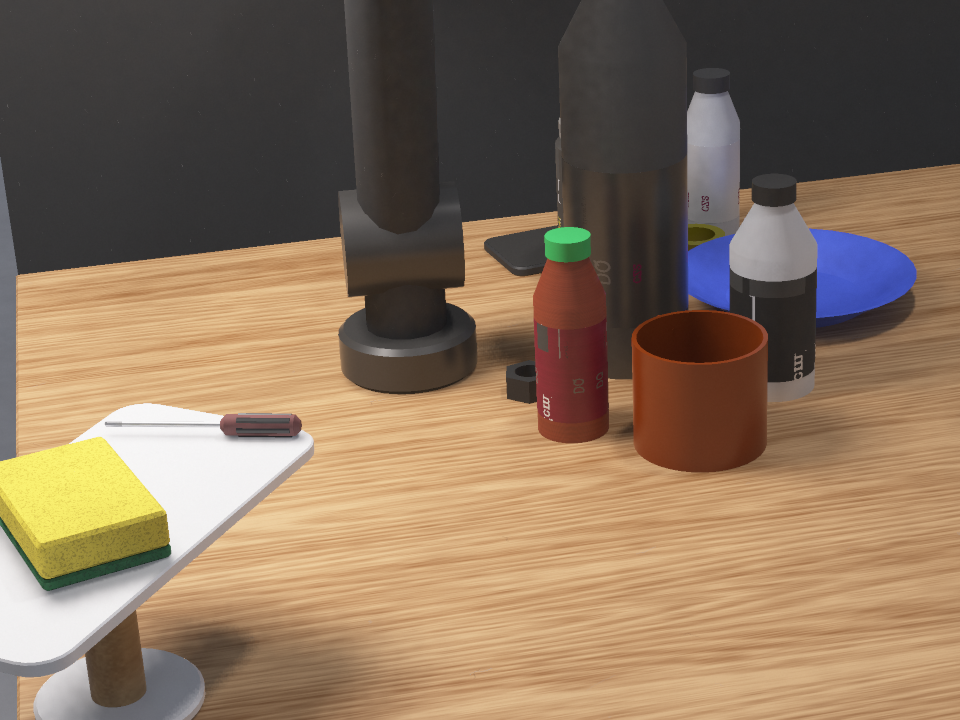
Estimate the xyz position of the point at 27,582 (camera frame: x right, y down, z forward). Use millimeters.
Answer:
(-222, 109, 1006)

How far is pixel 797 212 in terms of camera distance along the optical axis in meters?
1.382

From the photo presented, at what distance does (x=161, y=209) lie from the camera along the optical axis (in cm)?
195.9

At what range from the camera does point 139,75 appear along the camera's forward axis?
6.245ft

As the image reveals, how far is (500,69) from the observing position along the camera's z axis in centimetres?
197.3

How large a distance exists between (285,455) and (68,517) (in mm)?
148

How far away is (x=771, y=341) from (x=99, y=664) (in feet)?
1.757

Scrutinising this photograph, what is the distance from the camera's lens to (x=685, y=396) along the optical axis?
1.303 m

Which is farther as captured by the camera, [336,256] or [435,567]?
[336,256]

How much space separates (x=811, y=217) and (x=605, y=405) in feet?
1.443

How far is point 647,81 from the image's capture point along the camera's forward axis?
1370mm

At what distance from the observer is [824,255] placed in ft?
5.329

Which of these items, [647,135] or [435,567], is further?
[647,135]

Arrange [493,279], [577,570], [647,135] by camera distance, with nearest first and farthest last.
[577,570] → [647,135] → [493,279]

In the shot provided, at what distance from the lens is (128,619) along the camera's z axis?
1.079m

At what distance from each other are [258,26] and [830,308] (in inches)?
25.72

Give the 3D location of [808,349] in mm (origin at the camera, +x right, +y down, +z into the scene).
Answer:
(226, -7, 1408)

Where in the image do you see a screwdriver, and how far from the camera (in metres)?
(234,424), 1.135 metres
